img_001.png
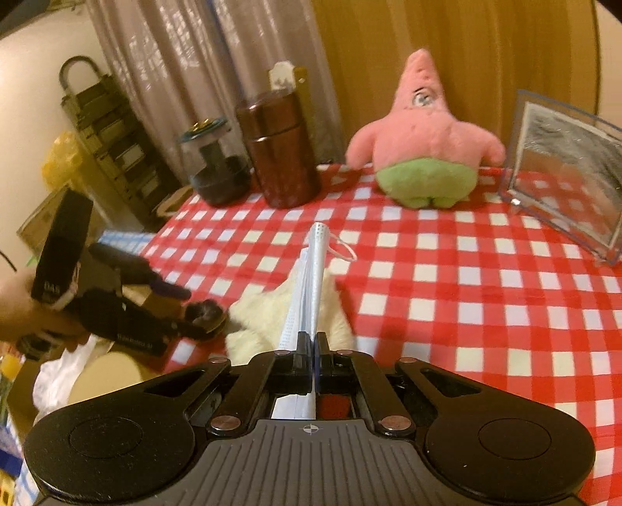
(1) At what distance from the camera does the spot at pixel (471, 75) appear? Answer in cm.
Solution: 34.4 centimetres
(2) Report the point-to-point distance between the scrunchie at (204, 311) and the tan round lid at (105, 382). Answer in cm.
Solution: 17.5 centimetres
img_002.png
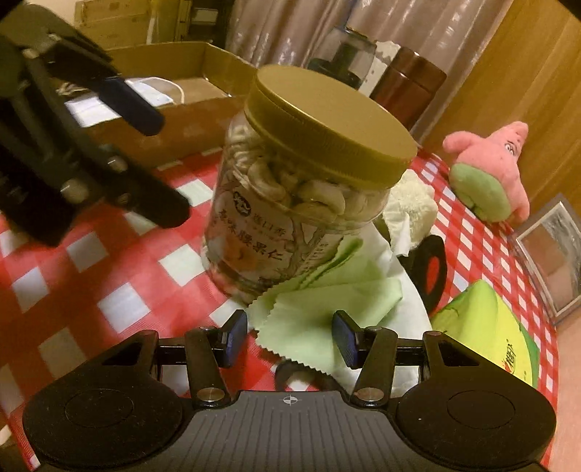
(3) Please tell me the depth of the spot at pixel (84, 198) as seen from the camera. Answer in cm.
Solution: 6.6 centimetres
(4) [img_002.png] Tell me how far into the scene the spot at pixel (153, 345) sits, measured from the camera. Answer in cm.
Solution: 7.5 centimetres
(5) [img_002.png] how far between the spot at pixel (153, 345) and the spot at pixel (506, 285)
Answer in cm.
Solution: 47.9 centimetres
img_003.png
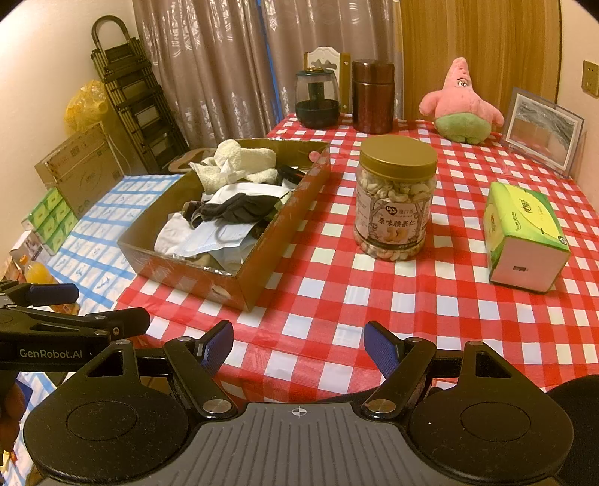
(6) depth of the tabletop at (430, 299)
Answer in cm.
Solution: 29.9 centimetres
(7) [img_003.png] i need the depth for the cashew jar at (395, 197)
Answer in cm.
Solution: 29.0 centimetres
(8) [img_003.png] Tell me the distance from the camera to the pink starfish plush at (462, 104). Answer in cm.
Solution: 51.6 centimetres
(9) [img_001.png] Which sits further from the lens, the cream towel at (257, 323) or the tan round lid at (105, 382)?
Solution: the cream towel
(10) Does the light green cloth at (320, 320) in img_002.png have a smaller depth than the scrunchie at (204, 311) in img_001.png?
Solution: yes
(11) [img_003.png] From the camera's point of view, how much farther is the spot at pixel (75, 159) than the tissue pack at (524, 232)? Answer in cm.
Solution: 82.1 centimetres
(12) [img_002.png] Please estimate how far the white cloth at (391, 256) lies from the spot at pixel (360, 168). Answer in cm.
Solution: 10.5 centimetres
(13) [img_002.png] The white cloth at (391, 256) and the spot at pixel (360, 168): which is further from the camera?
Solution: the white cloth at (391, 256)
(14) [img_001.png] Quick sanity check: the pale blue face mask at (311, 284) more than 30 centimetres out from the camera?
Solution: no
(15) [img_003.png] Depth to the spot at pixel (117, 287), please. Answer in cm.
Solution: 75.8 centimetres
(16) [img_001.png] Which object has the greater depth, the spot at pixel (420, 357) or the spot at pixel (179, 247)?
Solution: the spot at pixel (179, 247)
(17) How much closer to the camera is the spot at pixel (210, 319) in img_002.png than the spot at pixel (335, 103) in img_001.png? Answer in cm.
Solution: 31.8 centimetres
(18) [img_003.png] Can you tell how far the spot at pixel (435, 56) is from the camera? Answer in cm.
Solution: 55.8 centimetres
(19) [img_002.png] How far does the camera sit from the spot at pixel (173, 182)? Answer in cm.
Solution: 22.5 centimetres
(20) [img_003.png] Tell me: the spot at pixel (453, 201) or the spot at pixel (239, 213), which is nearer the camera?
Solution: the spot at pixel (239, 213)
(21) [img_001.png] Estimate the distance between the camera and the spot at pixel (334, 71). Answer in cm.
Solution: 43.3 centimetres
